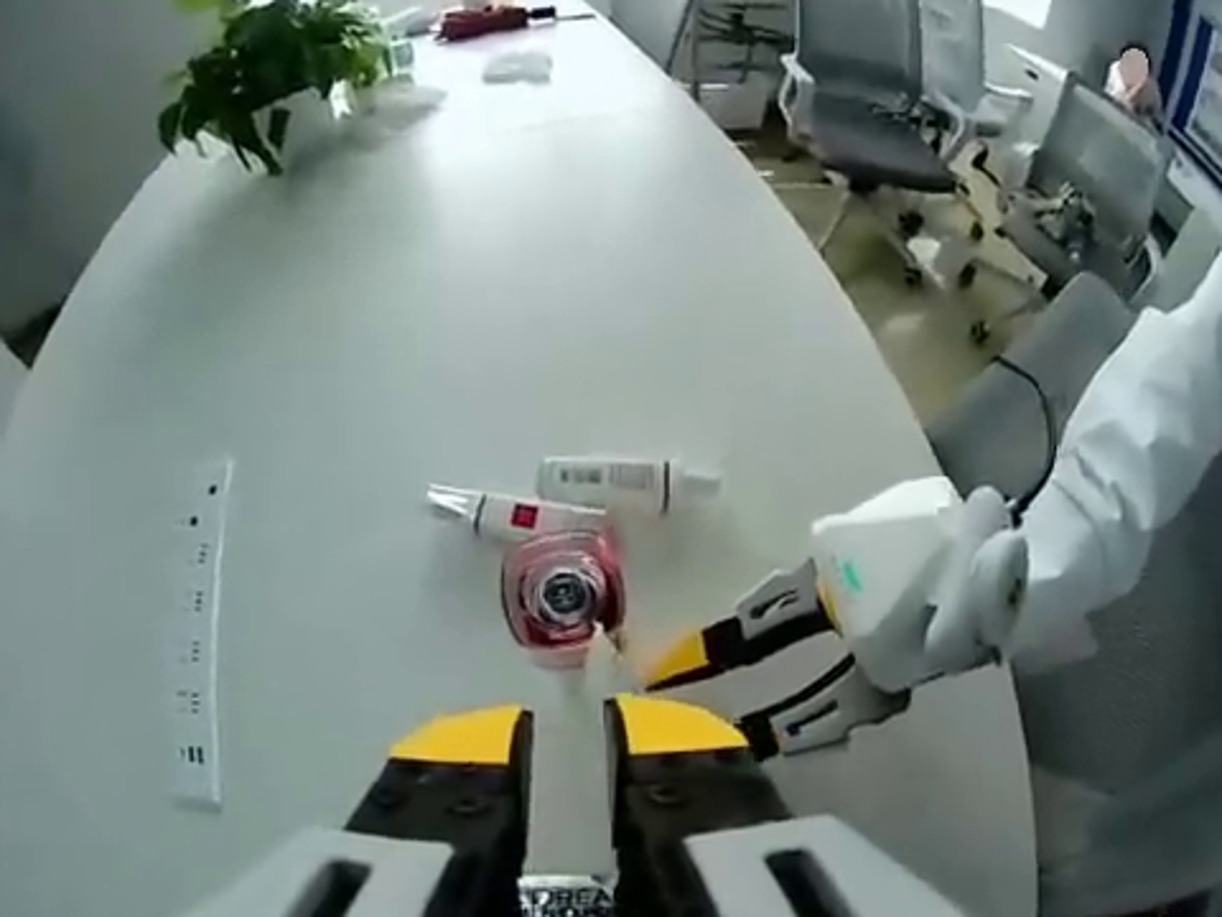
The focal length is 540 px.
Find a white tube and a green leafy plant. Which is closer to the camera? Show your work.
White tube: at (647, 487), depth ≈ 33.2 cm
Green leafy plant: at (304, 36), depth ≈ 52.3 cm
Compare the depths: 33.2 < 52.3
Closer to the camera: white tube
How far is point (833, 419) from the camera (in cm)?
37.0
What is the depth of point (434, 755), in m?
0.08
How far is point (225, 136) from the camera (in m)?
0.58
